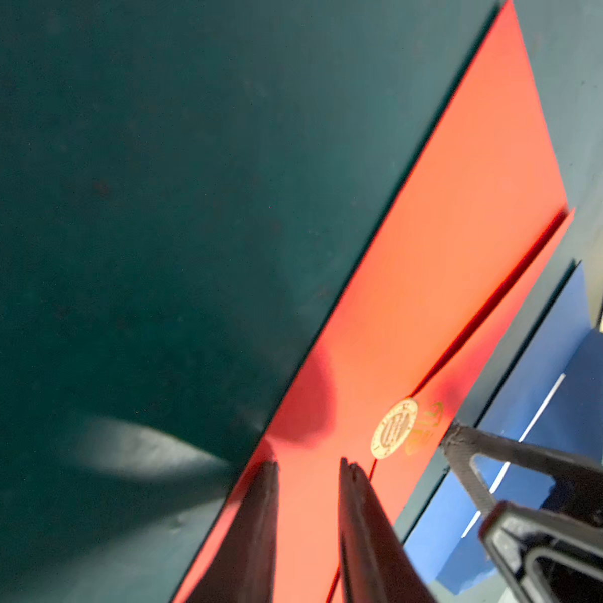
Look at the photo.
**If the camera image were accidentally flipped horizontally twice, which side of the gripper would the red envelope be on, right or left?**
right

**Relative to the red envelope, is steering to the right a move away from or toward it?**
toward

